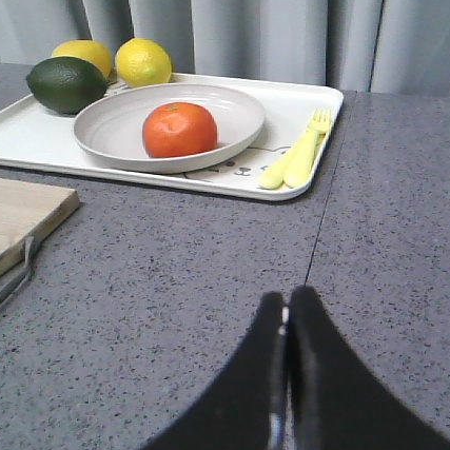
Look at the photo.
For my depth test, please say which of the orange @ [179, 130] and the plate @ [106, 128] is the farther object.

The plate

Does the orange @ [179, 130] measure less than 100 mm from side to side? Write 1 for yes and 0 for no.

1

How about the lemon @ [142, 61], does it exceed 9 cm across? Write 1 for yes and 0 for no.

0

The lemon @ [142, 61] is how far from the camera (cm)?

64.1 cm

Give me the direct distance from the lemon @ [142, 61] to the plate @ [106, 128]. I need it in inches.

4.3 in

